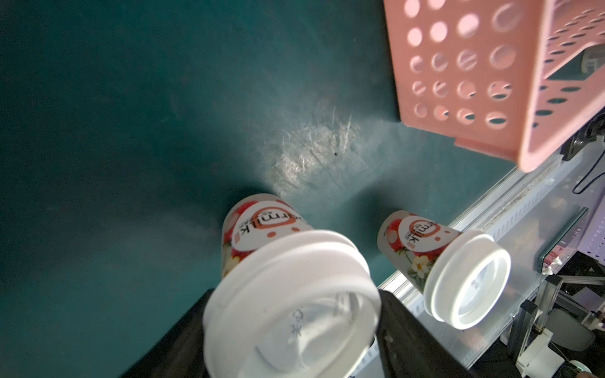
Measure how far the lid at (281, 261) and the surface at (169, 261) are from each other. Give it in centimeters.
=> 10.0 centimetres
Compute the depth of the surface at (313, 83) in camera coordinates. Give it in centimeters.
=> 13.3 centimetres
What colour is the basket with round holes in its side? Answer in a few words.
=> Light pink
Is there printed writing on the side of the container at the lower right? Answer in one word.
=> Yes
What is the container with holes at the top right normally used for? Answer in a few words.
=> Holding or storing things
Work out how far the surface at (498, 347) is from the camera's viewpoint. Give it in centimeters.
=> 68.3 centimetres
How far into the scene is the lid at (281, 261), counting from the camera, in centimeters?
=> 6.8 centimetres
